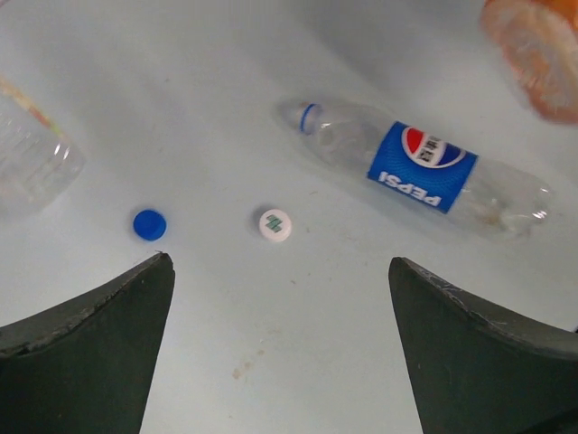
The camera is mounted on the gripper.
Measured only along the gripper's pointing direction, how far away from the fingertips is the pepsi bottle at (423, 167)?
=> Along the tool axis, the pepsi bottle at (423, 167) sits beyond the tool tip by 15.4 centimeters.
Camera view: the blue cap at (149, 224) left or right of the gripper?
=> Measured against the claw, the blue cap at (149, 224) lies left.
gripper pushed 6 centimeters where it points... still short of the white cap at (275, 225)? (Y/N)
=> Y
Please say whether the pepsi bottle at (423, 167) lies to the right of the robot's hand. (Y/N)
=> Y
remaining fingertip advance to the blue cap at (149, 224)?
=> Measured along the approach axis, the fingertips are short of the blue cap at (149, 224) by 15.7 centimeters.
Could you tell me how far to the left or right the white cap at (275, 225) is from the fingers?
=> The side-to-side move that centers the gripper on the white cap at (275, 225) is 0.6 centimeters to the left.
